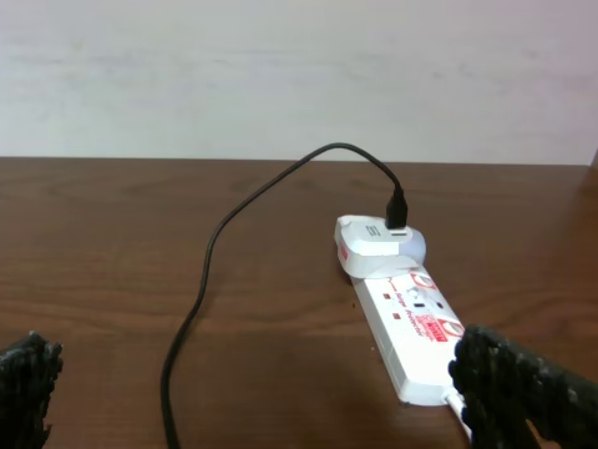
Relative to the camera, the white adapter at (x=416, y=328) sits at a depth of 29 centimetres.
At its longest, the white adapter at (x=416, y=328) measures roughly 15 centimetres.
